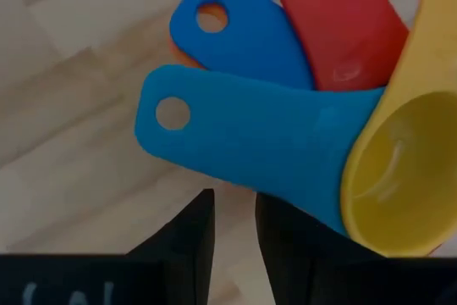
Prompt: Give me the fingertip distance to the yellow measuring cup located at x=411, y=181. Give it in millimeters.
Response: The yellow measuring cup located at x=411, y=181 is 72 mm away.

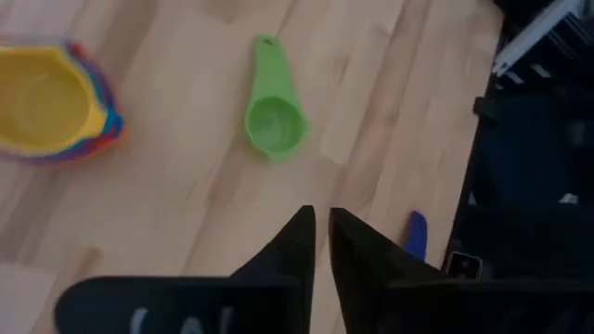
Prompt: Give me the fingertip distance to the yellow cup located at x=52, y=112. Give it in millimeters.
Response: The yellow cup located at x=52, y=112 is 215 mm away.

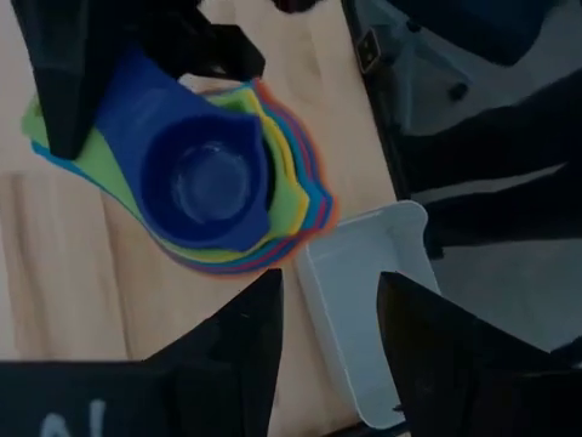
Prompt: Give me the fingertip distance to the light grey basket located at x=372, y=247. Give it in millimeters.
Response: The light grey basket located at x=372, y=247 is 366 mm away.

